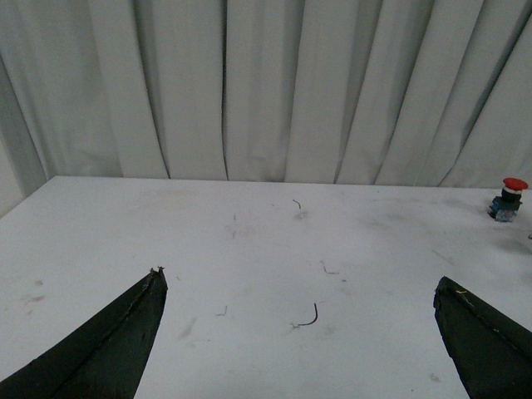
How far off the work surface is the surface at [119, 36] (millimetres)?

approximately 277 mm

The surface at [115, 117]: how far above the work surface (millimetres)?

approximately 141 mm

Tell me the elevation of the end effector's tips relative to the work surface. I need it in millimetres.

approximately 258 mm

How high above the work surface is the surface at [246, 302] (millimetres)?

approximately 0 mm

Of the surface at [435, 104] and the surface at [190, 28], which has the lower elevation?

the surface at [435, 104]

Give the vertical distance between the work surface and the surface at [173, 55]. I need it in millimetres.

approximately 252 mm

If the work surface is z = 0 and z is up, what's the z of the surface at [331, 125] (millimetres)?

approximately 138 mm

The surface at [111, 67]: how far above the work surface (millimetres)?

approximately 229 mm

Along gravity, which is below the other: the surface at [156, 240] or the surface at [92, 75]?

the surface at [156, 240]

